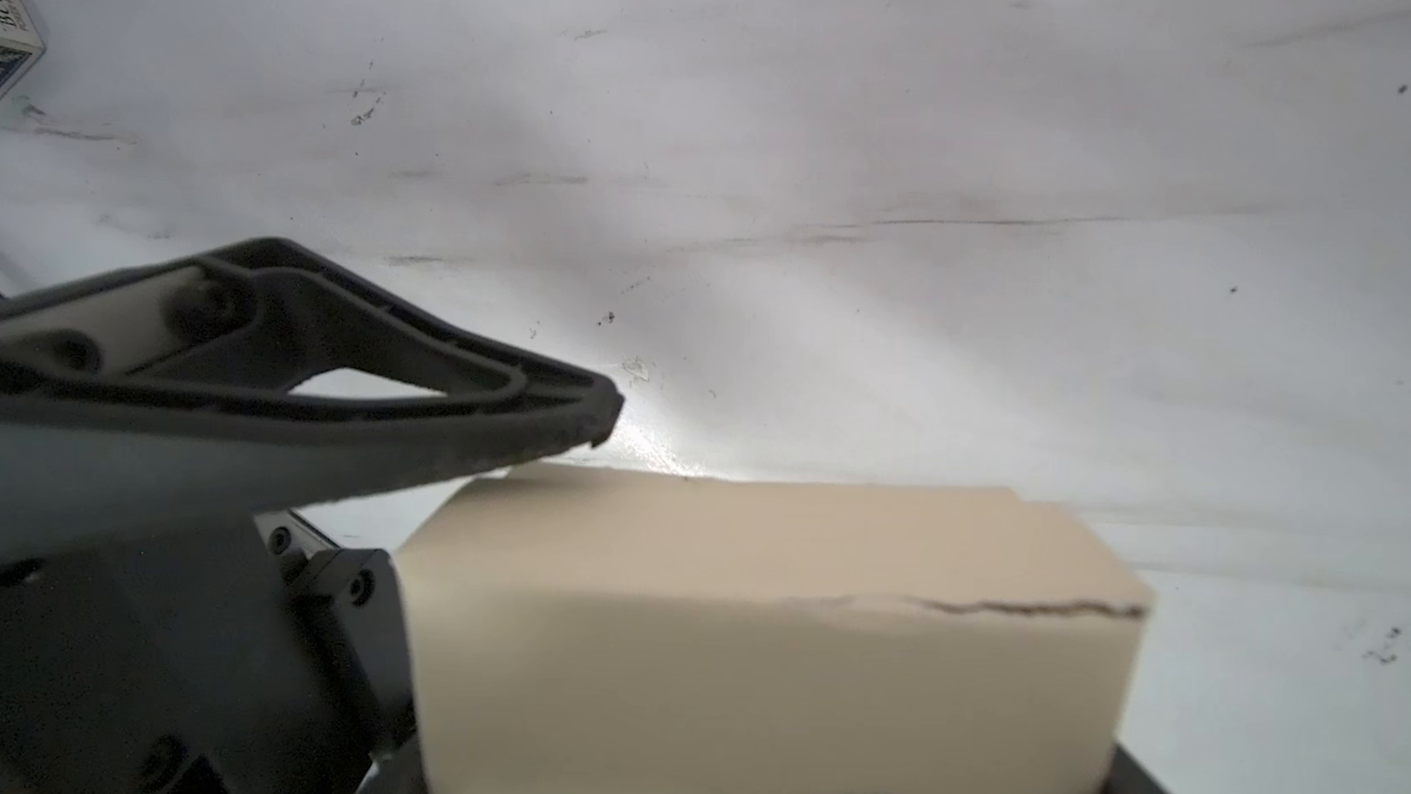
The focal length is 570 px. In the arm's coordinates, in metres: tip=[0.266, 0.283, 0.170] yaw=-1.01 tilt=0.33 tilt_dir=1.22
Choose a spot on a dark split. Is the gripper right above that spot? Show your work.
Dark split: at (1025, 606)
Going straight down, the gripper lands at: (741, 733)
Gap right in the picture ~ 0.036 m
Gap up in the picture ~ 0.035 m
Picture right, in the arm's axes = (cos(yaw), sin(yaw)) = (cos(-1.01), sin(-1.01)) = (0.532, -0.847)
Picture up, in the arm's axes = (-sin(yaw), cos(yaw)) = (0.847, 0.532)
Move = gap right * picture right + gap up * picture up = 0.036 * (0.532, -0.847) + 0.035 * (0.847, 0.532) = (0.049, -0.012) m
Target = tip + move = (0.266, 0.283) + (0.049, -0.012) = (0.315, 0.271) m
Length of the move = sqrt(0.049**2 + (-0.012)**2) = 0.050 m
Lined up (within 0.02 m)? 0.050 >= 0.02, so no
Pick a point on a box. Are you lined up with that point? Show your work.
Box: at (778, 691)
Going straight down, the gripper lands at: (741, 733)
Gap right in the picture ~ 0.009 m
Gap up in the picture ~ 0.025 m
Picture right, in the arm's axes = (cos(yaw), sin(yaw)) = (cos(-1.01), sin(-1.01)) = (0.532, -0.847)
Picture up, in the arm's axes = (-sin(yaw), cos(yaw)) = (0.847, 0.532)
Move = gap right * picture right + gap up * picture up = 0.009 * (0.532, -0.847) + 0.025 * (0.847, 0.532) = (0.026, 0.006) m
Target = tip + move = (0.266, 0.283) + (0.026, 0.006) = (0.292, 0.289) m
Length of the move = sqrt(0.026**2 + 0.006**2) = 0.027 m
Lined up (within 0.02 m)? 0.027 >= 0.02, so no
